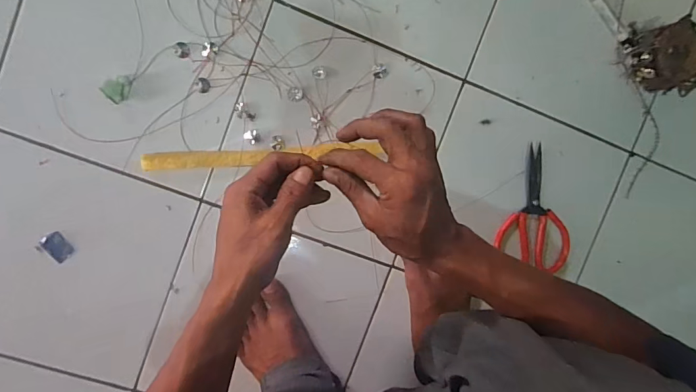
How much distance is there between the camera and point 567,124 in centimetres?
63.4

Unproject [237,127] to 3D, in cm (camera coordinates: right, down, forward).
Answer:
(-15.7, -9.7, 58.3)

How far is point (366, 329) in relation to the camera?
0.629 meters

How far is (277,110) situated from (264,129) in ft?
0.108

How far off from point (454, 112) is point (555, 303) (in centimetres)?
34.4

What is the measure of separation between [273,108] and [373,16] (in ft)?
0.635

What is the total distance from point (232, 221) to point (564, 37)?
56.0cm

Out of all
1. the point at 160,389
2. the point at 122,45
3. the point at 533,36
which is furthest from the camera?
the point at 533,36

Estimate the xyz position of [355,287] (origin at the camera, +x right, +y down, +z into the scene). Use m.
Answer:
(0.011, 0.138, 0.627)

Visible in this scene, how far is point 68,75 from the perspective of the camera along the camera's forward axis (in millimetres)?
549

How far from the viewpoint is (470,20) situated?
605 mm

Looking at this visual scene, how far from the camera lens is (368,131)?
36.6 centimetres

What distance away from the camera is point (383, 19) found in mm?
592

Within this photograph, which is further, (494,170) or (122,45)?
(494,170)

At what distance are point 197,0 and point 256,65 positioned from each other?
114mm

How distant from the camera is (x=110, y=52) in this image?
0.552 metres

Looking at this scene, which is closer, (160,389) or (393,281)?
(160,389)

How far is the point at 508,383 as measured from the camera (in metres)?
0.311

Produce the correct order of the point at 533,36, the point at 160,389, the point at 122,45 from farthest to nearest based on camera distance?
1. the point at 533,36
2. the point at 122,45
3. the point at 160,389

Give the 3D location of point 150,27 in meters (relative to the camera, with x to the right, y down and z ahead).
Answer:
(-0.266, -0.227, 0.557)

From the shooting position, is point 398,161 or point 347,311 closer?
point 398,161

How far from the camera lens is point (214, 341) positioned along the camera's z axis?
35.2 cm

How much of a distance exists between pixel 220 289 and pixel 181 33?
0.393m
